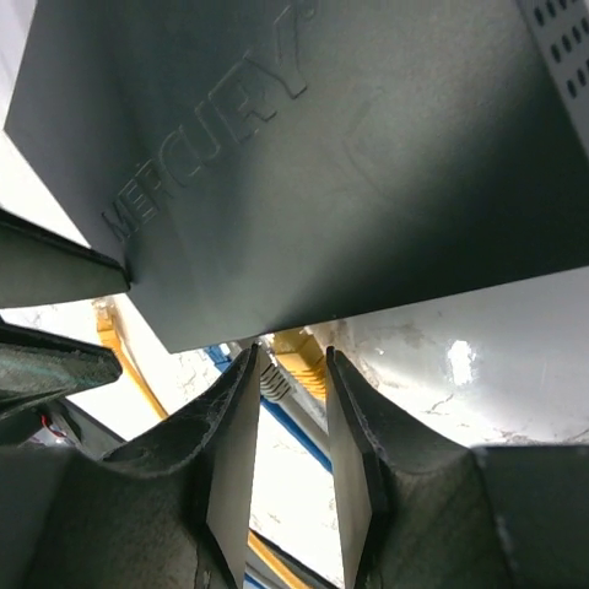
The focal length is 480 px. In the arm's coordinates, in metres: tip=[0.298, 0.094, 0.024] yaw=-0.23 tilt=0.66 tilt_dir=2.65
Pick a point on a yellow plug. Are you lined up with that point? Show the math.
Yellow plug: at (306, 354)
Going straight down, the gripper lands at: (295, 358)
Error right in the image ≈ 0.003 m
Error up in the image ≈ 0.002 m
Image right, in the arm's axes = (cos(yaw), sin(yaw)) = (cos(-0.23), sin(-0.23)) = (0.974, -0.228)
Image up, in the arm's axes = (-sin(yaw), cos(yaw)) = (0.228, 0.974)
Move = error right · image right + error up · image up = 0.003 · (0.974, -0.228) + 0.002 · (0.228, 0.974) = (0.003, 0.001) m
New position = tip + move = (0.298, 0.094) + (0.003, 0.001) = (0.301, 0.095) m
Length of the move = √(0.003² + 0.001²) = 0.003 m
Lined up (within 0.02 m)? 0.003 < 0.02, so yes
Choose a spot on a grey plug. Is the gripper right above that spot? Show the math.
Grey plug: at (275, 383)
Going straight down, the gripper lands at: (295, 358)
Error right in the image ≈ -0.011 m
Error up in the image ≈ -0.021 m
Image right, in the arm's axes = (cos(yaw), sin(yaw)) = (cos(-0.23), sin(-0.23)) = (0.974, -0.228)
Image up, in the arm's axes = (-sin(yaw), cos(yaw)) = (0.228, 0.974)
Move = error right · image right + error up · image up = -0.011 · (0.974, -0.228) + (-0.021) · (0.228, 0.974) = (-0.016, -0.018) m
New position = tip + move = (0.298, 0.094) + (-0.016, -0.018) = (0.282, 0.076) m
Length of the move = √((-0.016)² + (-0.018)²) = 0.024 m
Lined up (within 0.02 m)? 0.024 ≥ 0.02, so no
